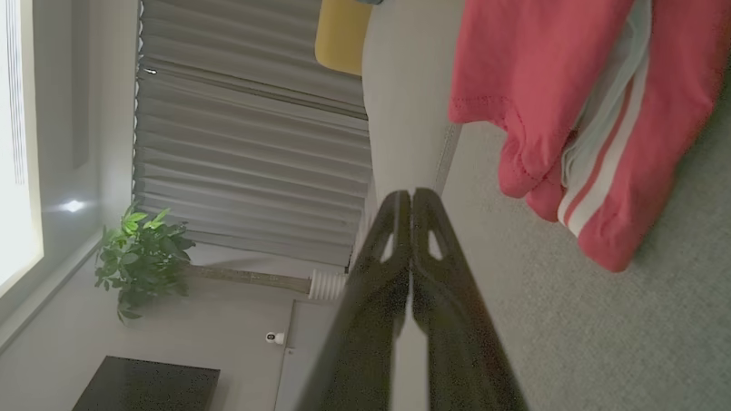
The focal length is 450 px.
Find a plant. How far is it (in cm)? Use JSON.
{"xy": [142, 258], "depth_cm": 320.6}
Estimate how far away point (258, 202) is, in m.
4.163
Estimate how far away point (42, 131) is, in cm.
304.4
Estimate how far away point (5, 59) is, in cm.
258.9
